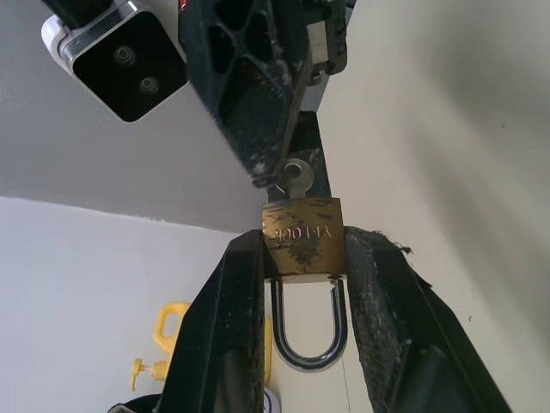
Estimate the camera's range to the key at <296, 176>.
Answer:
Depth: 4.5 in.
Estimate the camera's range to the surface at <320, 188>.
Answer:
Depth: 4.5 in.
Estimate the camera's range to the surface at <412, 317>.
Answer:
Depth: 2.4 in.
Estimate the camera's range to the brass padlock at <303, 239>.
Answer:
Depth: 3.6 in.
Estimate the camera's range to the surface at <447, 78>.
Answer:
Depth: 10.0 in.
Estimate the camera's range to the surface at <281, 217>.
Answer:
Depth: 3.7 in.
